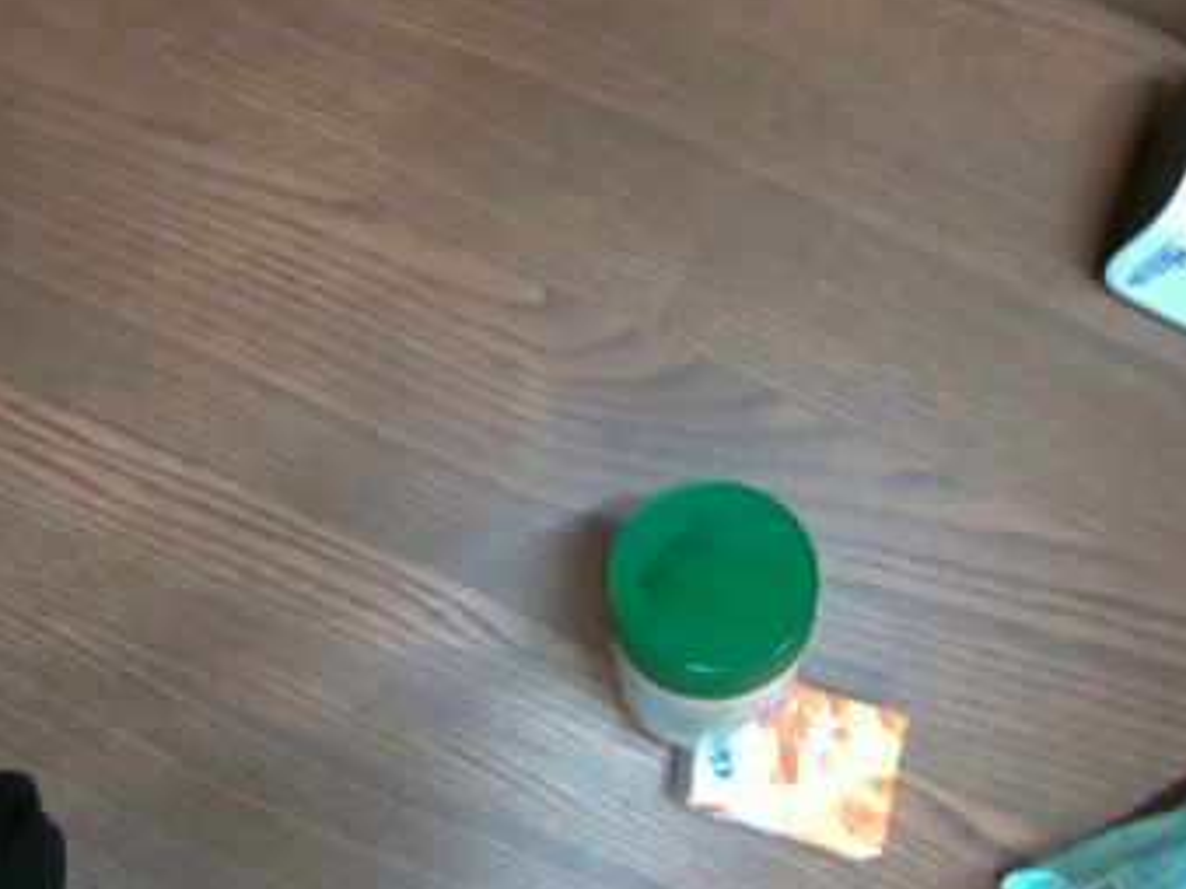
Query: For the green-lidded jar at [715, 561] to reach the location of the orange packet at [792, 771], what distances along the camera's left/right, up/down and forward/back are needed? Measure in mm. Count right and up and forward as positive. Answer in JSON.
Result: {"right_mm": 32, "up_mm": -80, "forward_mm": 49}
Query: So the gripper opens to 30 millimeters. Is the green-lidded jar narrow enough for it? Answer in JSON.
Result: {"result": false}
